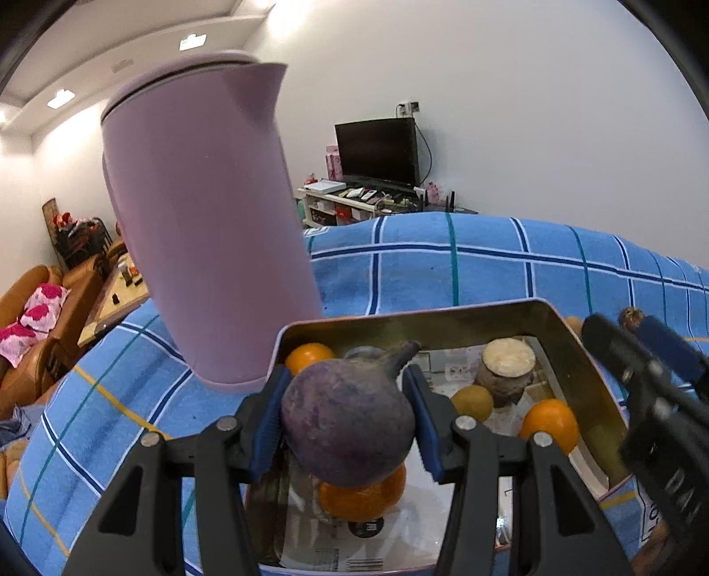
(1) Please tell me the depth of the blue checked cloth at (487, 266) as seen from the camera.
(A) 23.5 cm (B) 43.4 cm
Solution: A
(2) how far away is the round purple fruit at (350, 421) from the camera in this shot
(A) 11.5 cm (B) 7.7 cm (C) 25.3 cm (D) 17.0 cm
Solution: B
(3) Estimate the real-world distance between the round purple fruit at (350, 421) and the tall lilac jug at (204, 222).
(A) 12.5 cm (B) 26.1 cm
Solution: A
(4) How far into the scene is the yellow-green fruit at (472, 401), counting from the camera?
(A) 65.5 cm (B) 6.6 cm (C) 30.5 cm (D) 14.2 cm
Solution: D
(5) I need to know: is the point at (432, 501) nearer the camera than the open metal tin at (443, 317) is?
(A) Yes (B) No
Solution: A
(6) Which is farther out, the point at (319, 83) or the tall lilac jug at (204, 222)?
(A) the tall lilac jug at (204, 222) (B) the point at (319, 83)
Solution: B
